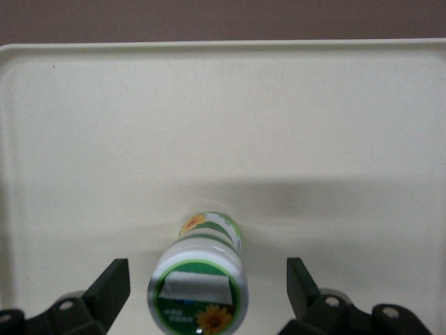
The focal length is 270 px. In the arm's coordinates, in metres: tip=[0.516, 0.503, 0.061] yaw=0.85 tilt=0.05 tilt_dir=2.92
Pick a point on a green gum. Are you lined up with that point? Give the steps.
Green gum: at (199, 294)
Spot straight below the gripper: (209, 260)
Gap right in the picture ≈ -0.003 m
Gap up in the picture ≈ -0.007 m
Picture right, in the arm's axes = (cos(yaw), sin(yaw)) = (cos(0.85), sin(0.85)) = (0.660, 0.751)
Picture up, in the arm's axes = (-sin(yaw), cos(yaw)) = (-0.751, 0.660)
Move = gap right · picture right + gap up · picture up = -0.003 · (0.660, 0.751) + (-0.007) · (-0.751, 0.660) = (0.003, -0.007) m
New position = tip + move = (0.516, 0.503) + (0.003, -0.007) = (0.519, 0.496) m
Length of the move = √(0.003² + (-0.007)²) = 0.008 m
Lined up (within 0.02 m)? 0.008 < 0.02, so yes
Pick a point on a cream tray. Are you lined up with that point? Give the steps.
Cream tray: at (223, 125)
Spot straight below the gripper: (209, 260)
Gap right in the picture ≈ 0.007 m
Gap up in the picture ≈ 0.082 m
Picture right, in the arm's axes = (cos(yaw), sin(yaw)) = (cos(0.85), sin(0.85)) = (0.660, 0.751)
Picture up, in the arm's axes = (-sin(yaw), cos(yaw)) = (-0.751, 0.660)
Move = gap right · picture right + gap up · picture up = 0.007 · (0.660, 0.751) + 0.082 · (-0.751, 0.660) = (-0.057, 0.059) m
New position = tip + move = (0.516, 0.503) + (-0.057, 0.059) = (0.459, 0.562) m
Length of the move = √((-0.057)² + 0.059²) = 0.082 m
Lined up (within 0.02 m)? 0.082 ≥ 0.02, so no
